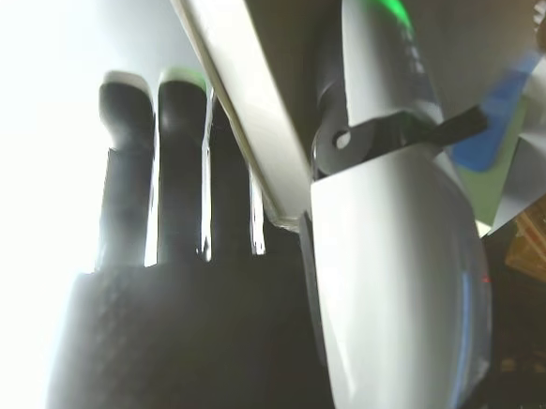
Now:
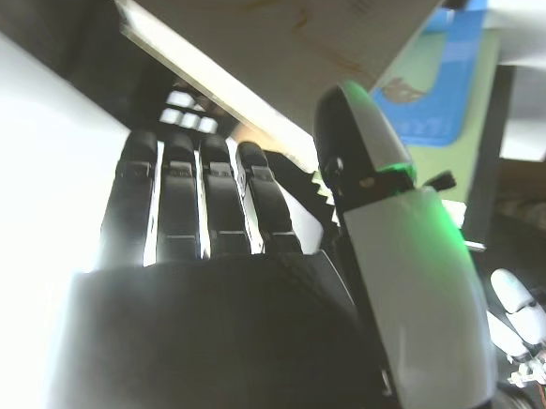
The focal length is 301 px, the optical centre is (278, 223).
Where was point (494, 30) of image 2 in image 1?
[526, 99]
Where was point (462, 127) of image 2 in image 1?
[491, 163]
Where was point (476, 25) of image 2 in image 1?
[516, 84]
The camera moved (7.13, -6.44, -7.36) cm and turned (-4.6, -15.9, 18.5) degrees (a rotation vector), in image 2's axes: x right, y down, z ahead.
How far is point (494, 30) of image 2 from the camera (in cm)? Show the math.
In image 1: (526, 99)
Lens distortion: too large to triangulate
Depth by eye ≈ 32.5 cm
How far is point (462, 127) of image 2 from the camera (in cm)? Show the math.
In image 1: (491, 163)
Lens distortion: too large to triangulate
Depth by eye ≈ 30.2 cm
